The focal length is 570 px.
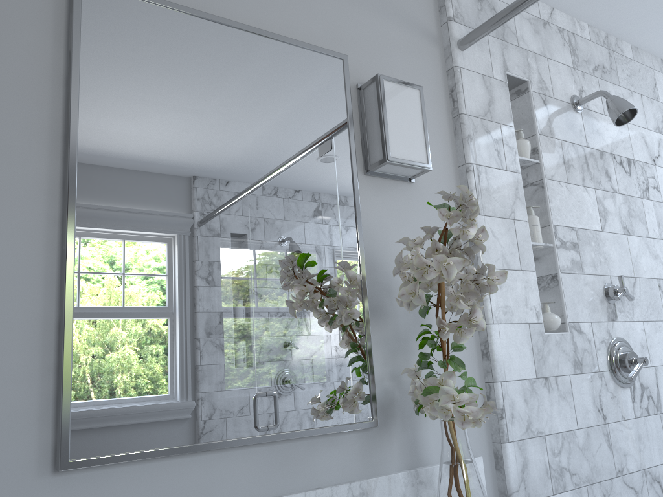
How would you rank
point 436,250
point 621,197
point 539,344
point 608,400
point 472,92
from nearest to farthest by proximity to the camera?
point 436,250 → point 608,400 → point 539,344 → point 621,197 → point 472,92

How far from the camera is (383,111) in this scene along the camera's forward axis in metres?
1.51

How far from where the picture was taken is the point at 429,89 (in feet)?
5.81

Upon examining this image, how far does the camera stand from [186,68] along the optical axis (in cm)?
129

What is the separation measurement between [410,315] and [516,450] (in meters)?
3.05

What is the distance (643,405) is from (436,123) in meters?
3.21

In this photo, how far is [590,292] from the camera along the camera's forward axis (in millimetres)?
4498

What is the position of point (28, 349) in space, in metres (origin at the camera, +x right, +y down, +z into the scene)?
(-0.54, 0.18, 1.02)

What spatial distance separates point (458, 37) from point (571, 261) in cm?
332

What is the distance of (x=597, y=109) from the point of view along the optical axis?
525 centimetres

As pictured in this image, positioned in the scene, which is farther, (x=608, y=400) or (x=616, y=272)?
(x=616, y=272)

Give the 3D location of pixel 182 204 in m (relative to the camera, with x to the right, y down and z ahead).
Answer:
(-0.31, -0.09, 1.21)

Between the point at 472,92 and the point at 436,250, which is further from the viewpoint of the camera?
the point at 472,92

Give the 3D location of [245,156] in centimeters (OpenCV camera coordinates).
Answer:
(-20, -21, 132)

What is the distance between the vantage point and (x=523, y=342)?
14.7 feet

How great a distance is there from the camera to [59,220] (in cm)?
109

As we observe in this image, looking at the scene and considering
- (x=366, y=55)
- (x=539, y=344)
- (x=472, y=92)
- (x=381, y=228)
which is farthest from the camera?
(x=472, y=92)

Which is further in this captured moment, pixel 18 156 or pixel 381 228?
pixel 381 228

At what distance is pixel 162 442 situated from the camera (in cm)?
108

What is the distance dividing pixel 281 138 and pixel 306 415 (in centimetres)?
65

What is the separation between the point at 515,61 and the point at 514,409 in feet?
11.1

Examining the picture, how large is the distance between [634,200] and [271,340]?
14.8ft

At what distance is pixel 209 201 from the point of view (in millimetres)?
1246
